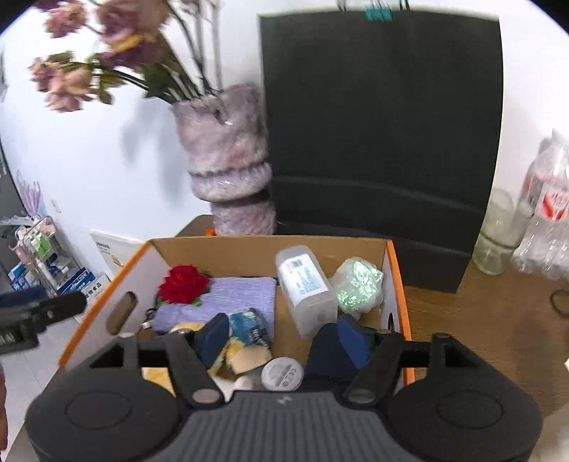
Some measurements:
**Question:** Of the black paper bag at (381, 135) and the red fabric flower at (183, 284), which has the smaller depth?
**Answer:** the black paper bag

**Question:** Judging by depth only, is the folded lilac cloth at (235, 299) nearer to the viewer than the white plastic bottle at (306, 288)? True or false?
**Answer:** false

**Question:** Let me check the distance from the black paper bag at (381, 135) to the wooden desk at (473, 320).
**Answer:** 24.0 cm

